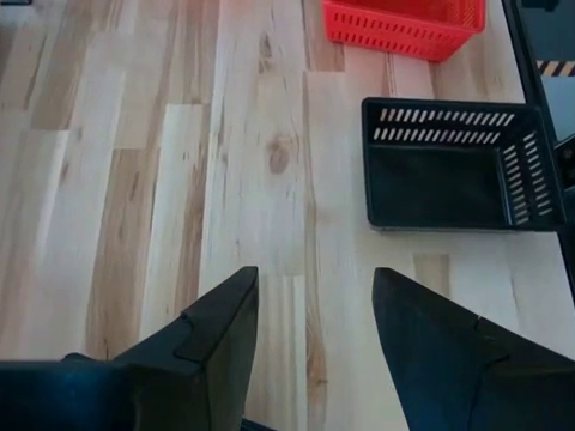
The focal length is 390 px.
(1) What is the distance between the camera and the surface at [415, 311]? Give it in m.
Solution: 0.079 m
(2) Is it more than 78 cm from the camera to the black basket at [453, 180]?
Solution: no
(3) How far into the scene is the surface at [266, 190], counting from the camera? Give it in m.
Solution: 0.353 m
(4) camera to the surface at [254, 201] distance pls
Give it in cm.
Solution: 34.9 cm
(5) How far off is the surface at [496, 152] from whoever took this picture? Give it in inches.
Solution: 14.6 in
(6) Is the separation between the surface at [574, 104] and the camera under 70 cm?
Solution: no
